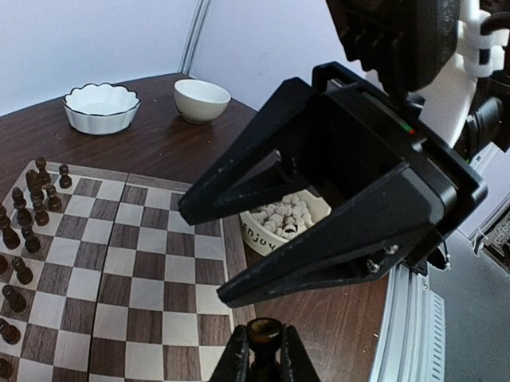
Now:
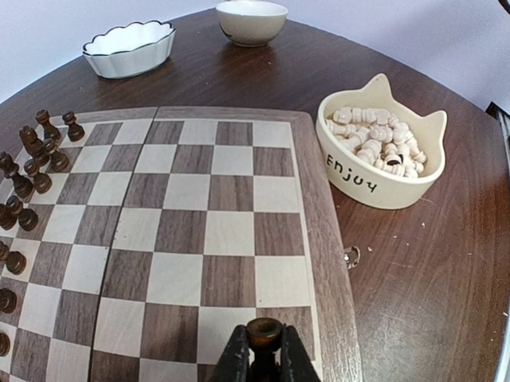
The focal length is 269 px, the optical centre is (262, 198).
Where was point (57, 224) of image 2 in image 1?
[58, 251]
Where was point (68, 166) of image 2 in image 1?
[62, 208]
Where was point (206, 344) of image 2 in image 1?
[168, 333]
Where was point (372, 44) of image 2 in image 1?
hidden
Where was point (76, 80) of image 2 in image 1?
[51, 125]
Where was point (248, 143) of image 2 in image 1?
hidden
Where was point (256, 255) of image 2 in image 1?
[196, 283]
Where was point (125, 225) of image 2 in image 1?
[111, 258]
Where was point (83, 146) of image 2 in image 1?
[72, 194]
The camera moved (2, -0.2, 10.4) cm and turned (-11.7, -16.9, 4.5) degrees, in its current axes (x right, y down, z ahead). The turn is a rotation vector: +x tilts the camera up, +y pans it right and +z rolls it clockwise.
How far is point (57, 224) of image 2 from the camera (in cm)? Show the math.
Match in image 1: (58, 251)
Lens distortion: too large to triangulate
Depth ~ 14.8 cm
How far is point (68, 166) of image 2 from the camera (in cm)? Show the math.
Match in image 1: (62, 208)
Lens distortion: too large to triangulate
Depth ~ 17.9 cm
